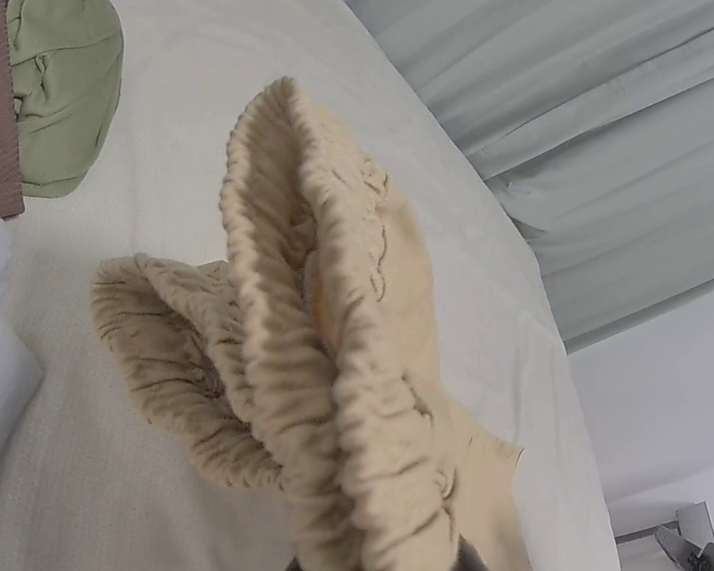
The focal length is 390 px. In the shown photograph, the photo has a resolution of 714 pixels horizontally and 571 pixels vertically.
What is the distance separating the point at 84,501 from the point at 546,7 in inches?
51.47

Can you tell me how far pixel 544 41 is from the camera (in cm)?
97.6

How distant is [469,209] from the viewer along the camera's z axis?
2.944 feet

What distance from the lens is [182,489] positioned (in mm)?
163

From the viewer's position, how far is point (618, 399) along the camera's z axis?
1.784 metres

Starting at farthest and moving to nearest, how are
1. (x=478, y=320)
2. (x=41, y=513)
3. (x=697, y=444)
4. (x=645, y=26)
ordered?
1. (x=697, y=444)
2. (x=645, y=26)
3. (x=478, y=320)
4. (x=41, y=513)

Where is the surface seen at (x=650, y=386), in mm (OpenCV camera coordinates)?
(1535, 516, 1694)

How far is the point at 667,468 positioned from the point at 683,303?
0.892 meters

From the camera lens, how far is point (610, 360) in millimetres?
1884

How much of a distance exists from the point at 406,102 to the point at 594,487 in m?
1.096

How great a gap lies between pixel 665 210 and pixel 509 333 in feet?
3.997

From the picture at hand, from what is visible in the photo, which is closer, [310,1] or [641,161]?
[310,1]

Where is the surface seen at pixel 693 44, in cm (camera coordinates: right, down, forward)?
(102.3, -76.6, 84.7)

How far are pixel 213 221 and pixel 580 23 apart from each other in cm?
121.9

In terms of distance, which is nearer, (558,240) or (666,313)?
(558,240)

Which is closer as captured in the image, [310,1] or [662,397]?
[310,1]

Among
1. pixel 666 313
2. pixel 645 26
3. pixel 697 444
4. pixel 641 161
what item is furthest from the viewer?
pixel 666 313

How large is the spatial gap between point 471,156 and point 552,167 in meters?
0.307

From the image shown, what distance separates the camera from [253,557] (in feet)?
0.561

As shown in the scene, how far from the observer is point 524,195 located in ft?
4.479

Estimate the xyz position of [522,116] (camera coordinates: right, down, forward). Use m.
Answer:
(0.537, -0.562, 1.171)

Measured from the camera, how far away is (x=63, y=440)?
0.133 meters

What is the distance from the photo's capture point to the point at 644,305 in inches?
68.28
